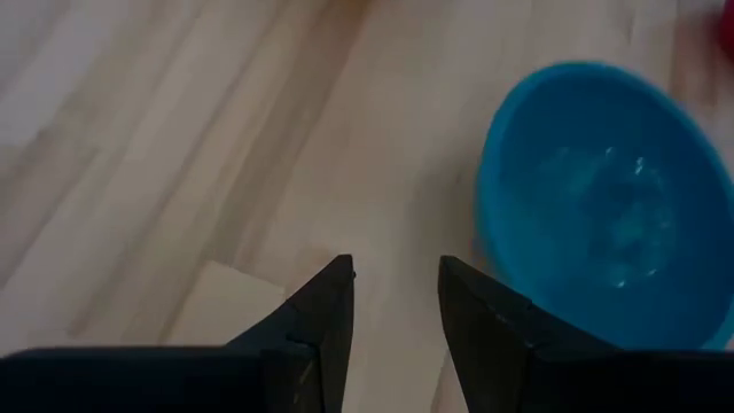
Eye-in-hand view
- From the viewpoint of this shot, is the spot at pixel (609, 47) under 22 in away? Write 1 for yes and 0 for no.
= 1
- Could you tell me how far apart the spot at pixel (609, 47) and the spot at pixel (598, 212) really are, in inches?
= 6.3
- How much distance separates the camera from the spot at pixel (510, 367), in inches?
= 2.6
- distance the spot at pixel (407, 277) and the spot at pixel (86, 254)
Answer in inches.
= 6.2
